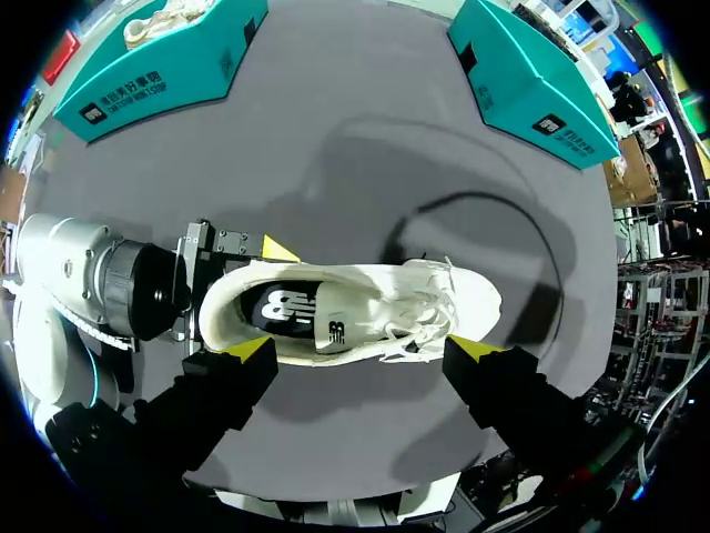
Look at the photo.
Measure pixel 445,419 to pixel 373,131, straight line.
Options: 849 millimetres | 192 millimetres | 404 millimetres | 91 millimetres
404 millimetres
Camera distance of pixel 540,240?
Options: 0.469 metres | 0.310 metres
0.310 metres
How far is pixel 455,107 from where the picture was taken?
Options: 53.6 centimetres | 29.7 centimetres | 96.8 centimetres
29.7 centimetres
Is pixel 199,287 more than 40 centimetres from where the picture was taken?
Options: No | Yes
No
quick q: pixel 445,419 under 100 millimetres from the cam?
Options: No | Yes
No
